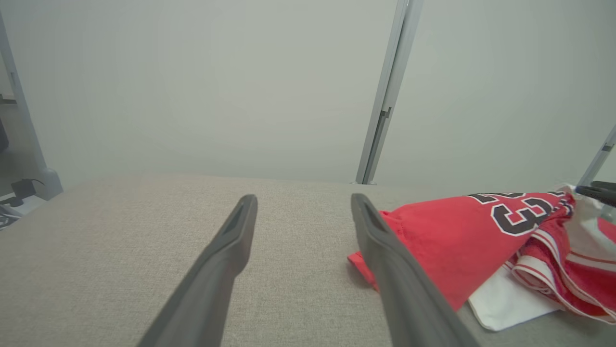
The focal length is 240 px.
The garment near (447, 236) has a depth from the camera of 25 centimeters.
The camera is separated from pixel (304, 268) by 26 centimeters.
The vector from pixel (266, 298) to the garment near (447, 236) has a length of 20 centimeters.
